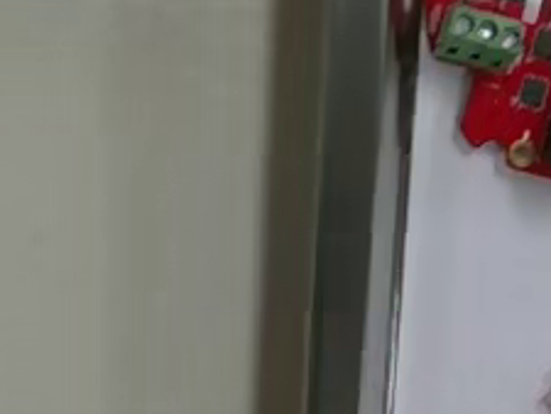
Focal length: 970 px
the green terminal block measured length ... 0.02m
